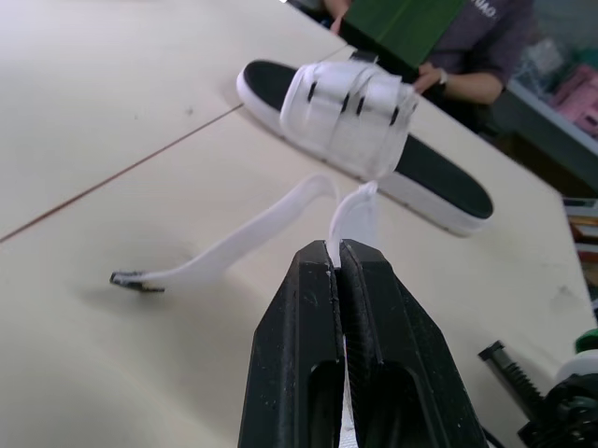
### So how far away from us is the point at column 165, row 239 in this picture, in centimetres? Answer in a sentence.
The z-distance from the camera to the point at column 165, row 239 is 19.8 centimetres.

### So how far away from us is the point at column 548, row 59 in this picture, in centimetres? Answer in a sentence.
The z-distance from the camera to the point at column 548, row 59 is 130.8 centimetres.

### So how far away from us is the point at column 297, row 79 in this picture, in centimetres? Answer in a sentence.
The z-distance from the camera to the point at column 297, row 79 is 28.8 centimetres.

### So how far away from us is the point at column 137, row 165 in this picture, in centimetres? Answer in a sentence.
The z-distance from the camera to the point at column 137, row 165 is 22.4 centimetres.

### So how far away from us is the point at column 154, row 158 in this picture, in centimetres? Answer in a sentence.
The z-distance from the camera to the point at column 154, row 158 is 23.4 centimetres.

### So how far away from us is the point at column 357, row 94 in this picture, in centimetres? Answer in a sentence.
The z-distance from the camera to the point at column 357, row 94 is 28.1 centimetres.

